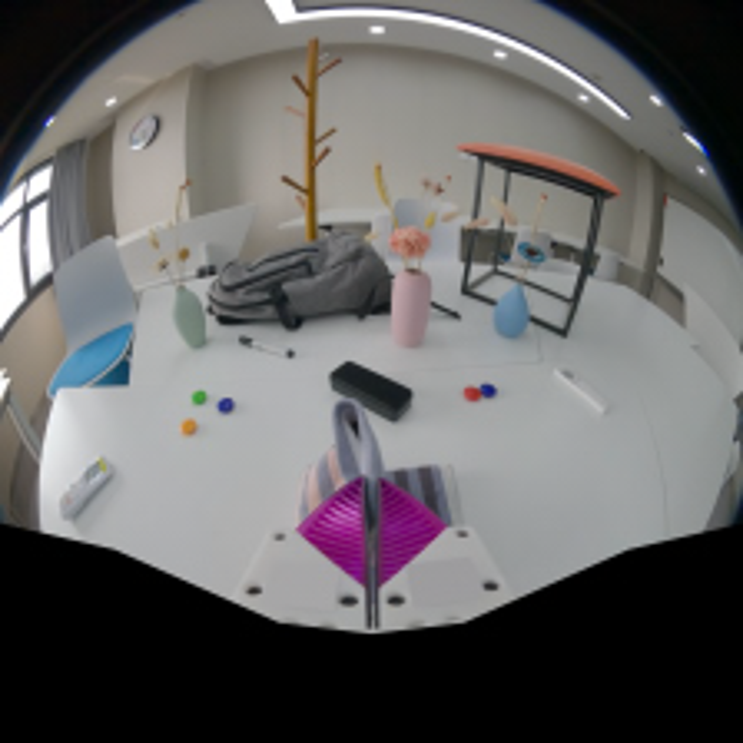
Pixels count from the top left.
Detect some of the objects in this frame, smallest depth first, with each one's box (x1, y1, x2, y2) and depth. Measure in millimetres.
1. black rectangular case: [328, 362, 411, 421]; 426 mm
2. white remote control: [554, 368, 607, 415]; 499 mm
3. pink vase: [391, 269, 431, 348]; 514 mm
4. green vase: [172, 285, 206, 348]; 515 mm
5. blue vase: [494, 282, 531, 338]; 596 mm
6. gray backpack: [209, 232, 391, 328]; 616 mm

